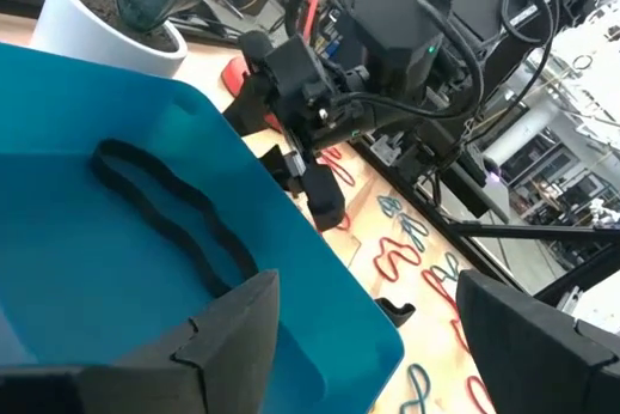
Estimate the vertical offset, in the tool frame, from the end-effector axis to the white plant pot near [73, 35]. up by 8.1 cm
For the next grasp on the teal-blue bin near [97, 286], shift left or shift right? left
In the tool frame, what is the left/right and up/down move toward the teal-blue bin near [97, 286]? left by 14.4 cm; down by 5.3 cm
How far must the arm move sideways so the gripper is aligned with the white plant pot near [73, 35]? left by 16.9 cm
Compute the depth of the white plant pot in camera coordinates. about 23.1 cm
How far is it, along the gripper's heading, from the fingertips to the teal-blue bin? about 9.3 cm
